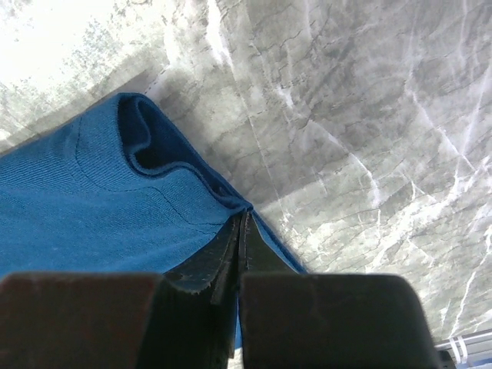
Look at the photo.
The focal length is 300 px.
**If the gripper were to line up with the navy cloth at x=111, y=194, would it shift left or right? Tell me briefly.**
Confirmed: left.

